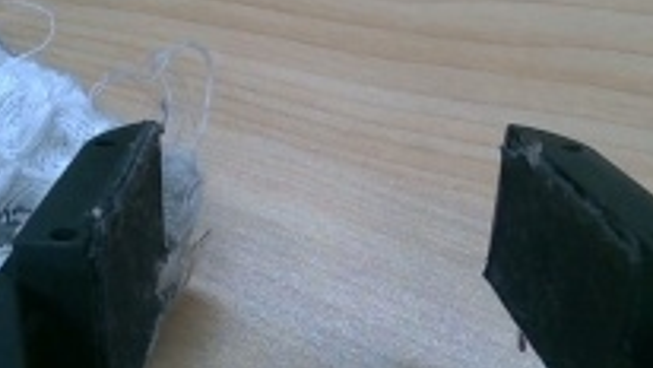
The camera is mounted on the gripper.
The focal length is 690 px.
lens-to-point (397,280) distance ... 14 cm
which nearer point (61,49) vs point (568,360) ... point (568,360)
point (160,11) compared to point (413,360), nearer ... point (413,360)
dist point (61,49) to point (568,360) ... 14 cm
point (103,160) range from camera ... 9 cm
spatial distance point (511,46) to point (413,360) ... 9 cm
